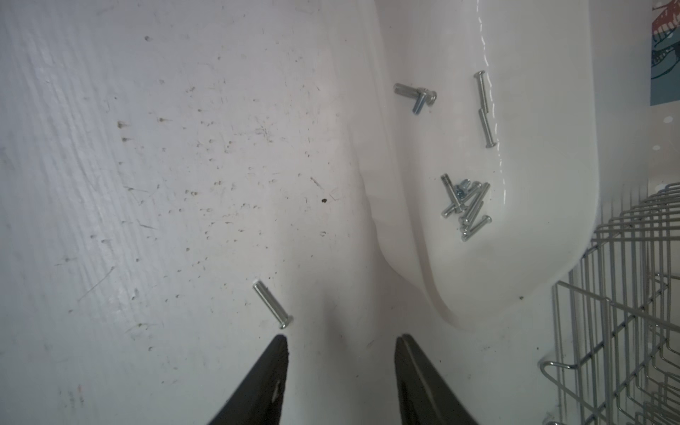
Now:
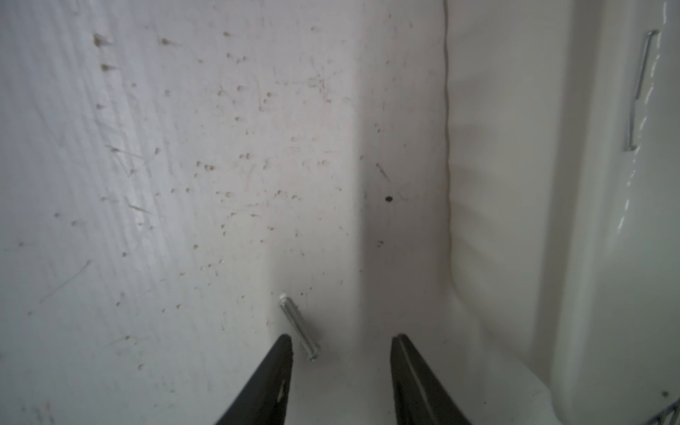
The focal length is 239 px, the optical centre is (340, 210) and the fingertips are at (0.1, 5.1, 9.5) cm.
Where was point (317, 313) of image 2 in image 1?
[283, 292]
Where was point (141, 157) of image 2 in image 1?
[148, 191]
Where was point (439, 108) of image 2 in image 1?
[347, 135]
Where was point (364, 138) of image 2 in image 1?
[299, 162]
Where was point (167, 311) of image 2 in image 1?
[169, 300]
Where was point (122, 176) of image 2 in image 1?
[135, 205]
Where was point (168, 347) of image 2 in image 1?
[170, 330]
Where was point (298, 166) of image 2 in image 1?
[255, 185]
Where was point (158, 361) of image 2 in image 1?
[163, 342]
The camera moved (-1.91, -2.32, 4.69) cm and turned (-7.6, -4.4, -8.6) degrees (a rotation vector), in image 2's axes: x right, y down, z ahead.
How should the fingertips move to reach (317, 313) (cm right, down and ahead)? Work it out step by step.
Same point in image 1: (283, 292)
Lens distortion: small
Corrected for the turn = (283, 292) rotated by (7.6, 4.4, 8.6) degrees = (295, 249)
Parallax in y = 249 - 313 = -64 px
Pixels from centre = 249 - 210 = 39 px
Depth = (focal length × move down - pixels from centre × move ahead) / parallax = (239 × (-2.32) - 39 × 4.69) / (-64) = (-554.48 - 182.91) / (-64) = -737.39 / (-64) = 11.5 cm
Right of the camera ≈ -1.1 cm
Down from the camera ≈ 4.6 cm
Offset = (right, down, depth) - fingertips = (-1.1, 4.6, 11.5) - (0.1, 5.1, 9.5) = (-1.2, -0.5, 2.0) cm
Between the fingers? no
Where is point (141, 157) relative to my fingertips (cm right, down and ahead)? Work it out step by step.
Same point in image 1: (148, 191)
Lens distortion: small
Corrected for the turn = (148, 191) rotated by (7.6, 4.4, 8.6) degrees = (179, 134)
Parallax in x = 179 - 141 = 38 px
Pixels from centre = 179 - 340 = -161 px
Depth = (focal length × move right - pixels from centre × move ahead) / parallax = (239 × (-1.91) - (-161) × 4.69) / 38 = (-456.49 - (-755.09)) / 38 = 298.6 / 38 = 7.9 cm
Right of the camera ≈ -6.6 cm
Down from the camera ≈ -1.6 cm
Offset = (right, down, depth) - fingertips = (-6.6, -1.6, 7.9) - (0.1, 5.1, 9.5) = (-6.7, -6.7, -1.6) cm
Between the fingers? no
